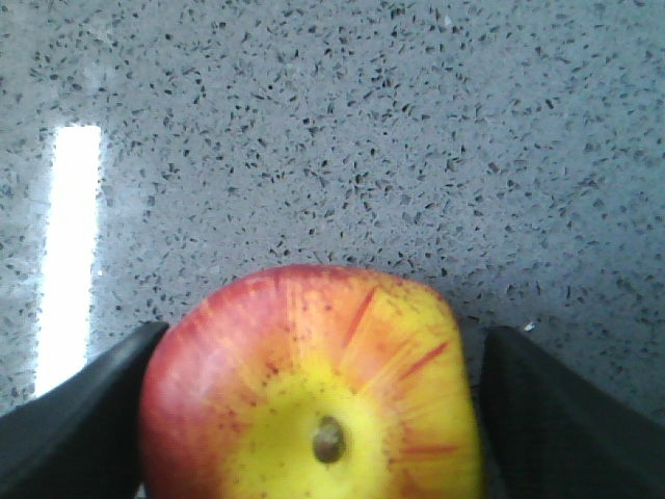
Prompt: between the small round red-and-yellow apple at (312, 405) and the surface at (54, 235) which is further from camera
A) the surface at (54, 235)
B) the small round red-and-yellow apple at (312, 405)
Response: A) the surface at (54, 235)

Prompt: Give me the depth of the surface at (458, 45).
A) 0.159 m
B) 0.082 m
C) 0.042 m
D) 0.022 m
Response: A) 0.159 m

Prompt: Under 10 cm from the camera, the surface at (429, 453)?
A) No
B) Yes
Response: B) Yes

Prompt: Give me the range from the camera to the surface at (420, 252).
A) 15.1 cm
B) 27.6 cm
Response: A) 15.1 cm

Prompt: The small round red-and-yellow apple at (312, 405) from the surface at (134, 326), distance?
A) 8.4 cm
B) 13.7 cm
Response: A) 8.4 cm

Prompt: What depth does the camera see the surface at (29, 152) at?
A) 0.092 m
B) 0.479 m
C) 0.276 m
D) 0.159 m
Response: D) 0.159 m

